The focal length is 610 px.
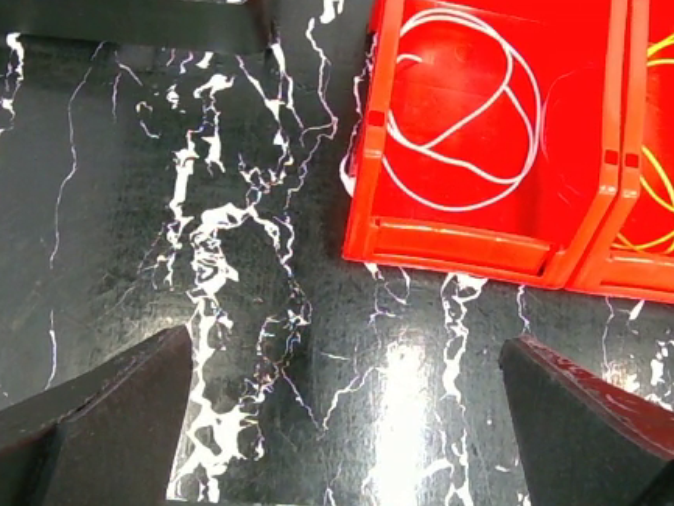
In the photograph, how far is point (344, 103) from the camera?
356 mm

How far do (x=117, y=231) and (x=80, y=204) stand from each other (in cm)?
2.5

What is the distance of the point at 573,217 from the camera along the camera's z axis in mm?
298

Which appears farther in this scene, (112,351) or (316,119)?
(316,119)

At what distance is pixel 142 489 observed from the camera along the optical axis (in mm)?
112

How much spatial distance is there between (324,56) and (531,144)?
0.433ft

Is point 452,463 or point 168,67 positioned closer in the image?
point 452,463

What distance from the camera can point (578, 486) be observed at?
102 millimetres

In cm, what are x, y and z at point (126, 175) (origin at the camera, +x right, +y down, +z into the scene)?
(-11.5, -4.2, 33.7)

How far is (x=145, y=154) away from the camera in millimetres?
340

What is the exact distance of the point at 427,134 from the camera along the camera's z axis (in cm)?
35.2

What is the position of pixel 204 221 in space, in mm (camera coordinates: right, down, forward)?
(-72, -17, 337)

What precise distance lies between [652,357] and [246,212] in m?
0.250

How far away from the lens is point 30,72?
0.342 m

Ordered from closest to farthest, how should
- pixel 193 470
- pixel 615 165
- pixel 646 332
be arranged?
pixel 615 165
pixel 193 470
pixel 646 332

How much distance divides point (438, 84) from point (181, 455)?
25.2 centimetres

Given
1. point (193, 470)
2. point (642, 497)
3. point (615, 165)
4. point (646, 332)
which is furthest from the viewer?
point (646, 332)

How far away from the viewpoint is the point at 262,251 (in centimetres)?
33.7

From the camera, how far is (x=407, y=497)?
0.322 meters

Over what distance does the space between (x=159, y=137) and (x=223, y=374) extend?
13.5 centimetres

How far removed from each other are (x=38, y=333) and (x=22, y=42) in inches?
6.37

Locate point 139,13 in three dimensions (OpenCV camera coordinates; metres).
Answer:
(-0.095, -0.115, 0.298)

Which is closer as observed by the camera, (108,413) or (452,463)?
(108,413)
